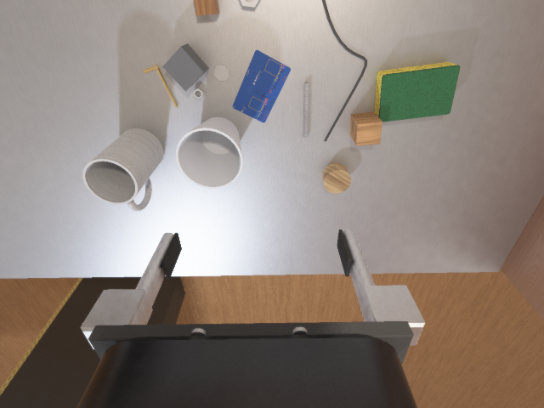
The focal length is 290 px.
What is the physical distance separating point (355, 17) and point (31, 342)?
9.437ft

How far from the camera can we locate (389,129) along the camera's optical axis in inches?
17.65

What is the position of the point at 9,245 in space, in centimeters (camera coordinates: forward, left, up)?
(59.5, 53.6, -8.4)

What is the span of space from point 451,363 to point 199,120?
2716mm

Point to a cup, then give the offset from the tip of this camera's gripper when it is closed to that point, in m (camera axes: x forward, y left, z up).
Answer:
(211, 154), offset (0.307, 0.090, 0.098)

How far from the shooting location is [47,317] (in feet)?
6.460

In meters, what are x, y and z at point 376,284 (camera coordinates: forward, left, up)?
(1.744, -0.624, -0.481)

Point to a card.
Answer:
[261,86]

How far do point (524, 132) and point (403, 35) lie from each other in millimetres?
255

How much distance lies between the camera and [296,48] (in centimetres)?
38.7

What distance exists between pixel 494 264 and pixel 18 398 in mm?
1747

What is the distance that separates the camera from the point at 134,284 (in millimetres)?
1666

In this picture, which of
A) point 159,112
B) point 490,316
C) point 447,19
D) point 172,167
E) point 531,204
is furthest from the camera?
point 490,316

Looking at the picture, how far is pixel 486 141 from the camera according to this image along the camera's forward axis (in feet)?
1.501

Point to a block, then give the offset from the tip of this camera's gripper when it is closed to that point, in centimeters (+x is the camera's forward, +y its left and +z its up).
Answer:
(185,66), offset (21.3, 10.2, 19.3)

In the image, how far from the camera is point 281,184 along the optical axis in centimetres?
50.5

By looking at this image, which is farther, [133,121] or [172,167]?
[172,167]

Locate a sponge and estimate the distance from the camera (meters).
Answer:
(416,91), 0.388 meters

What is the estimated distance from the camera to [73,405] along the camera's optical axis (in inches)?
45.75

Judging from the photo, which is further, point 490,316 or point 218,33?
point 490,316

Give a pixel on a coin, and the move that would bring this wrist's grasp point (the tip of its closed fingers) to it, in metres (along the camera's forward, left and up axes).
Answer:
(221, 72), offset (0.246, 0.063, 0.201)

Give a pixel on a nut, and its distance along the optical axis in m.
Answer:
(197,96), 0.418 m

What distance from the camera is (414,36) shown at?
1.238 ft
